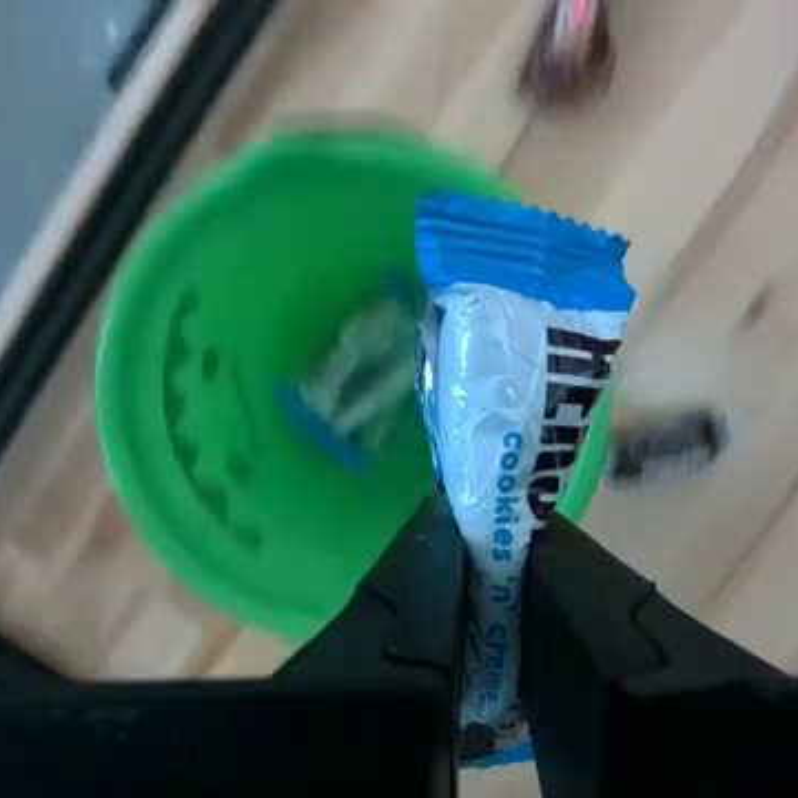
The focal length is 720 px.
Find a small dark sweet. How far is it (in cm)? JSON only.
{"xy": [570, 63], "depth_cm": 32.4}
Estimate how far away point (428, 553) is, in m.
0.083
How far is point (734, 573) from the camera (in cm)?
36.8
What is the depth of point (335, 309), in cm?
34.5
